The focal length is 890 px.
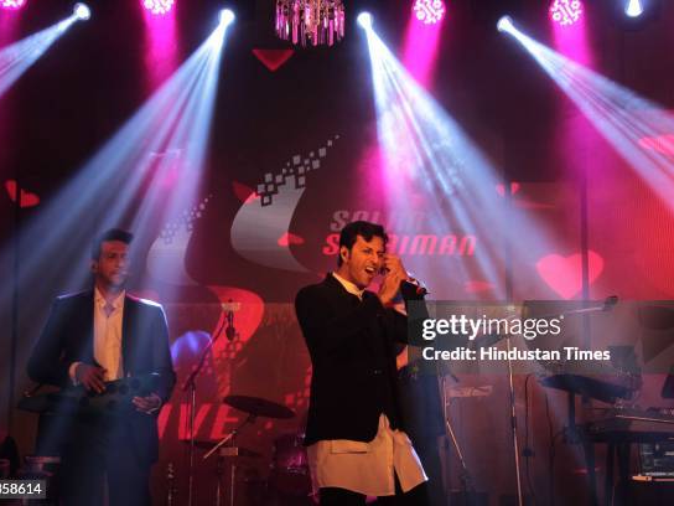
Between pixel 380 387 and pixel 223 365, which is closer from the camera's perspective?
pixel 380 387

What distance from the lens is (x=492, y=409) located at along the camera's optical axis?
7.98 meters

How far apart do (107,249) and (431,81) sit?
3980mm

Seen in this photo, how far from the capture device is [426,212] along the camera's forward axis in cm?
817

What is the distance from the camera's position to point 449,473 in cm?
750

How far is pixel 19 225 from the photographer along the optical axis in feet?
26.3

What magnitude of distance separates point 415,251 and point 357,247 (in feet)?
15.1

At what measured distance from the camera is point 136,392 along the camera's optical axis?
16.4 feet

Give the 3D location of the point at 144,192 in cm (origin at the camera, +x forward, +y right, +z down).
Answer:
(809, -175, -55)

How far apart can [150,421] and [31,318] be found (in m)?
3.38

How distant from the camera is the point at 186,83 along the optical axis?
8230 millimetres

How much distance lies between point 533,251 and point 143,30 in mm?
4136

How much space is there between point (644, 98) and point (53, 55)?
17.9 ft

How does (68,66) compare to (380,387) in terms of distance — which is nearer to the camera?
(380,387)

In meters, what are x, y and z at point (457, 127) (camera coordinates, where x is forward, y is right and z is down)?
(8.29, 1.13, -1.17)

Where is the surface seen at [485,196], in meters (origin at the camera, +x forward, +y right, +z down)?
(8.22, 1.37, -0.52)

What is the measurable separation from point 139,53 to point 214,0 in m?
0.86

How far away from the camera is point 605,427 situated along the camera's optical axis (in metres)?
5.74

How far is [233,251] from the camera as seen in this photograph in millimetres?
8089

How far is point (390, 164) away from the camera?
8.22 m
